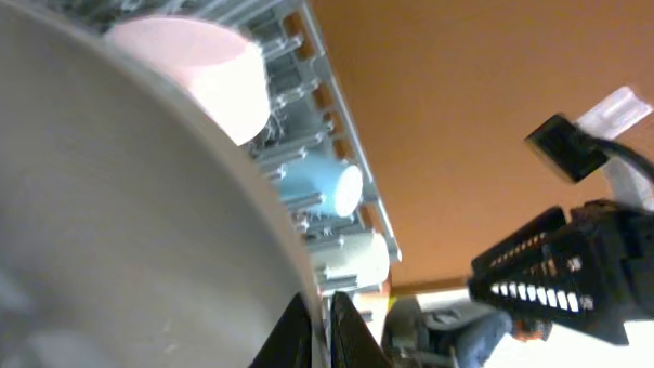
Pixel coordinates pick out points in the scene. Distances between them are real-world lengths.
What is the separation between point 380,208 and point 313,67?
22.2cm

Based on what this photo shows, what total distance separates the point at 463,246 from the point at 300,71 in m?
0.520

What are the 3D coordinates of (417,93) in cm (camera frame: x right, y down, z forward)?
(16.2, -16.2, 63.4)

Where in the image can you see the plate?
(105, 207)

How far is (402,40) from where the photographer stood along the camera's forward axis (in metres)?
0.596

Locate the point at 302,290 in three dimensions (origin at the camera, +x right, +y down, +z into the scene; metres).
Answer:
(-0.006, 0.028, 0.092)

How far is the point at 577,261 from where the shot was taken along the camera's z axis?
0.195 m

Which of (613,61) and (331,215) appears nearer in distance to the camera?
(331,215)

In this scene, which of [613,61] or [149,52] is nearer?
[149,52]

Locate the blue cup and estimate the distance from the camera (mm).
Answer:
(323, 185), 380 mm

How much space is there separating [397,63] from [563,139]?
438 millimetres

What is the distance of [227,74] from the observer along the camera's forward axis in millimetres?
222

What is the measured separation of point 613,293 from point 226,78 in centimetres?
25.1

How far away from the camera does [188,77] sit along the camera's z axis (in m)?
0.206

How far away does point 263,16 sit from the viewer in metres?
0.451

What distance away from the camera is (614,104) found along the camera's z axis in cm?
21.3

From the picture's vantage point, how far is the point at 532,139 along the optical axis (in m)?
0.229

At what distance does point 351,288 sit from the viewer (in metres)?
0.414
